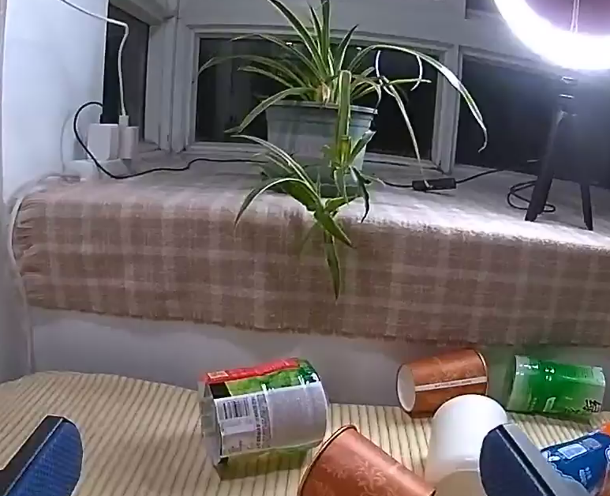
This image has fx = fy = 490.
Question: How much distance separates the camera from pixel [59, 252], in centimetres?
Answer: 49.9 centimetres.

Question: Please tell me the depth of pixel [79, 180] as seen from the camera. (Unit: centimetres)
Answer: 61.1 centimetres.

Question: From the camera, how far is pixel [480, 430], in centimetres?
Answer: 34.4 centimetres.

